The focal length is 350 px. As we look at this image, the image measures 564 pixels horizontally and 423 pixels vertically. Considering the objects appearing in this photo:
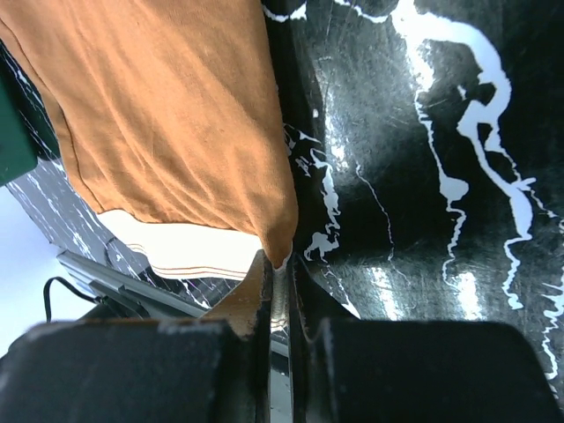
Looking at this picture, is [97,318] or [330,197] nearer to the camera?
[330,197]

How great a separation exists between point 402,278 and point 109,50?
137 mm

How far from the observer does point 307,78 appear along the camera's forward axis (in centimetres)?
9.7

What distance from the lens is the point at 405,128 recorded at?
8.7 centimetres

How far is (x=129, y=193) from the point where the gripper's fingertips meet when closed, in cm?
8.4

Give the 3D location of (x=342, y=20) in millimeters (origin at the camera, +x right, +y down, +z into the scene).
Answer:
(14, -46, 82)

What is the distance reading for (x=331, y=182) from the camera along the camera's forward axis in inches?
4.45

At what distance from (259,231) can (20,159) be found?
0.297 m

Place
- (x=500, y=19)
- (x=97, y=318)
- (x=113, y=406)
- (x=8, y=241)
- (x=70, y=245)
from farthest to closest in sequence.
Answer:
(x=8, y=241)
(x=70, y=245)
(x=97, y=318)
(x=500, y=19)
(x=113, y=406)

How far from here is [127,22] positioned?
0.367 ft

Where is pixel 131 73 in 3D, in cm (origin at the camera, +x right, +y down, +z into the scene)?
(-5.7, -5.3, 12.8)

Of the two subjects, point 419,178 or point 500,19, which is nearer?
point 500,19

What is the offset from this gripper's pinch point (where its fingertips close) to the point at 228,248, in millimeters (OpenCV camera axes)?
(-24, -4, 5)

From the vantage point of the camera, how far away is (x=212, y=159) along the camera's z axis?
12.2cm

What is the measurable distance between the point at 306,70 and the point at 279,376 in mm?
218

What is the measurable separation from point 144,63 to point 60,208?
362mm

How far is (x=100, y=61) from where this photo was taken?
5.46 inches

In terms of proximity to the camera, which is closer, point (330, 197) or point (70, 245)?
point (330, 197)

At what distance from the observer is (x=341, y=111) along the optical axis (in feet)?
0.314

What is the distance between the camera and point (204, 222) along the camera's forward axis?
0.152m

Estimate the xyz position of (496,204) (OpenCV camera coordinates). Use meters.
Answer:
(0.051, -0.003, 0.083)

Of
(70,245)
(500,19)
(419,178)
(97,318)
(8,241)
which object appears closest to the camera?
(500,19)

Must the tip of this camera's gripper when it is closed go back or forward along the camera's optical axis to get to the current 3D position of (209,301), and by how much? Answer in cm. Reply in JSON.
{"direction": "forward", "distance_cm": 10.4}

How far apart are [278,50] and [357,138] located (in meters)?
0.033

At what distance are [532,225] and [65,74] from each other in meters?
0.196

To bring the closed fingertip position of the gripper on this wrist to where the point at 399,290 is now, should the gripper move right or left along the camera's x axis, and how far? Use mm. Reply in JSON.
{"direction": "right", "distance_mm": 42}

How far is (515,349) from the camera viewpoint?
3.3 cm
